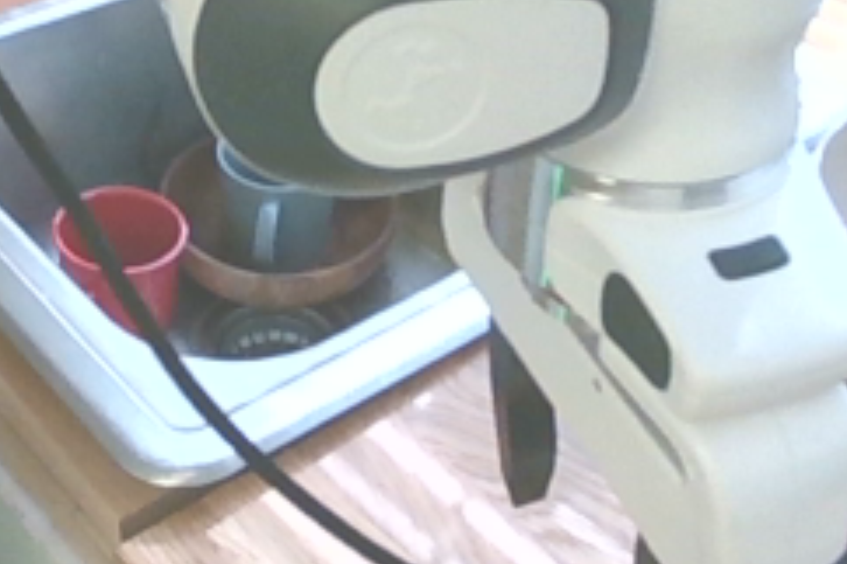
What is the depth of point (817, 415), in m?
0.36
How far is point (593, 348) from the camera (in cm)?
43.1
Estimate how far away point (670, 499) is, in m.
0.40
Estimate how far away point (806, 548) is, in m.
0.37
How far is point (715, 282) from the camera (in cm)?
35.9
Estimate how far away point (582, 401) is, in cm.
44.2
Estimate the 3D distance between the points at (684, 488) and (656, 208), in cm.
8.2
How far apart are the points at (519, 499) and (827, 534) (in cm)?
19.0
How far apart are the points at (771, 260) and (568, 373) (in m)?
0.10
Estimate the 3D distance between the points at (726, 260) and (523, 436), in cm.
18.8
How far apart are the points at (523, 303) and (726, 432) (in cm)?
12.2
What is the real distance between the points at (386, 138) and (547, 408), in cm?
24.4
